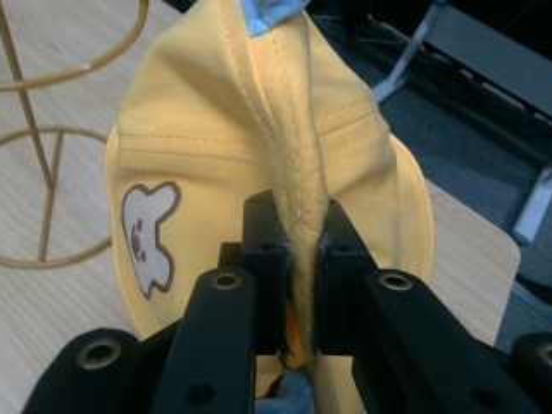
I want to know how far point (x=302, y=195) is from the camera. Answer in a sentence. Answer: It's about 9.2 centimeters away.
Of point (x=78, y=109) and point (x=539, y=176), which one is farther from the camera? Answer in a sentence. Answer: I'd go with point (x=539, y=176).
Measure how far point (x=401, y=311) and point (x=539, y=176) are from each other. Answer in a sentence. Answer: I get 185.6 centimeters.
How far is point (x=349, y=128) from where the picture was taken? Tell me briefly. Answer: Roughly 13.2 centimeters from the viewpoint.
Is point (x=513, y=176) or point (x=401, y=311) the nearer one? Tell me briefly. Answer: Looks like point (x=401, y=311).
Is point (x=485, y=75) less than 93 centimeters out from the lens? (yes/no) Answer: No
